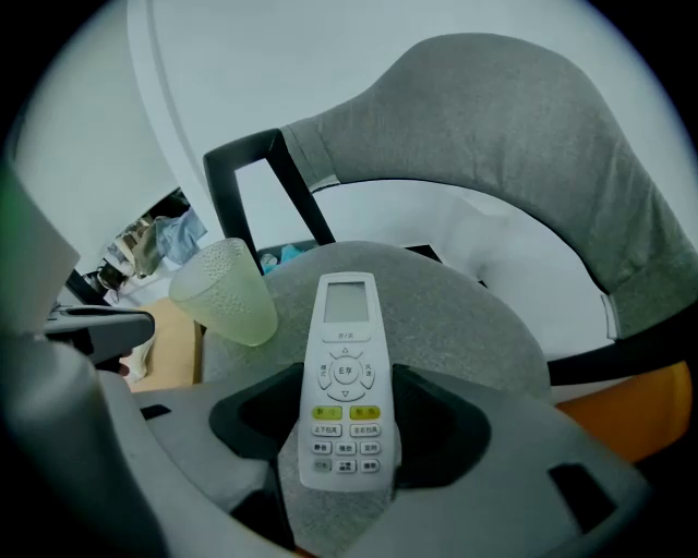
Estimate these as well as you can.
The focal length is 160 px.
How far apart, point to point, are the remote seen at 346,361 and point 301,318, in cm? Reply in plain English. Taking depth into account, the remote seen at 346,361 and point 301,318 are 10.6 centimetres apart.
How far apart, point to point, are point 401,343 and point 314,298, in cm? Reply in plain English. Taking depth into account, point 401,343 and point 314,298 are 11.7 centimetres apart.
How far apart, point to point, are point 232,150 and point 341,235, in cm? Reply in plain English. Taking depth into account, point 232,150 and point 341,235 are 54.6 centimetres apart.
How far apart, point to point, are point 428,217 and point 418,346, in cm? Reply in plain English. Taking depth into account, point 428,217 and point 418,346 are 67.5 centimetres apart.
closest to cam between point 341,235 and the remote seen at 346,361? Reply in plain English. Between point 341,235 and the remote seen at 346,361, the one closer to the camera is the remote seen at 346,361.
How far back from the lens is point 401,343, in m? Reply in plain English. The camera sees point 401,343 at a depth of 0.155 metres.
